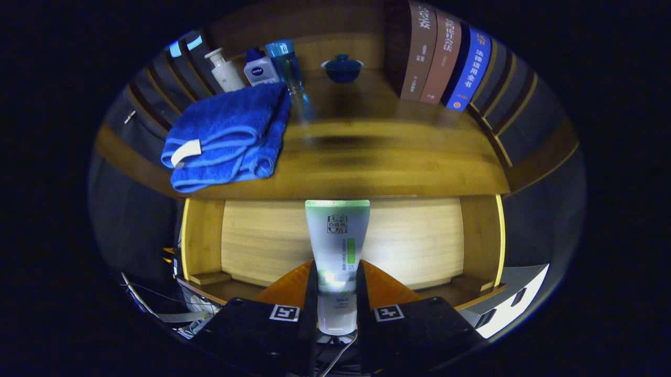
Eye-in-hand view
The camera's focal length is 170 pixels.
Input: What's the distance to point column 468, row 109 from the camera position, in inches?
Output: approx. 8.3 in
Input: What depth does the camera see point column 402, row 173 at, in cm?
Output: approx. 18.6 cm
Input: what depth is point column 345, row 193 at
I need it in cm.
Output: approx. 18.2 cm
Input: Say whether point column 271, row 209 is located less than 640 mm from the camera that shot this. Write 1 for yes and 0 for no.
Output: 1
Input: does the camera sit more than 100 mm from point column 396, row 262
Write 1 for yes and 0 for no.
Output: 1
